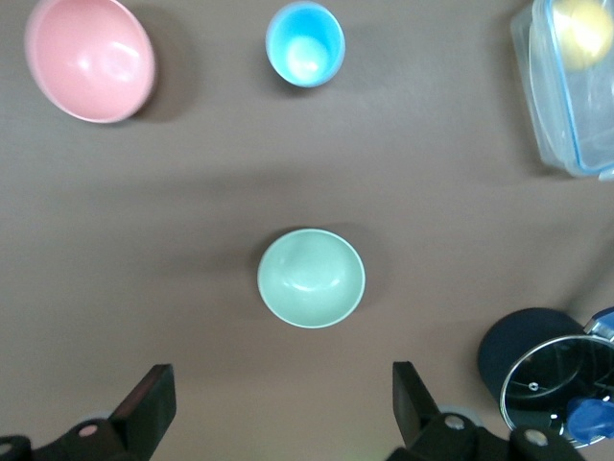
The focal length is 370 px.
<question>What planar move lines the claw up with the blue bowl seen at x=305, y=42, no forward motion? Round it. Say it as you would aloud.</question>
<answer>right by one centimetre, up by twenty-five centimetres</answer>
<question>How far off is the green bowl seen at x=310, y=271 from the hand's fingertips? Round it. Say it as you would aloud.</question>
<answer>thirty-six centimetres</answer>
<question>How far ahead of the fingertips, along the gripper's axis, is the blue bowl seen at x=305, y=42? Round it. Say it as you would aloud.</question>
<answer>thirty centimetres</answer>
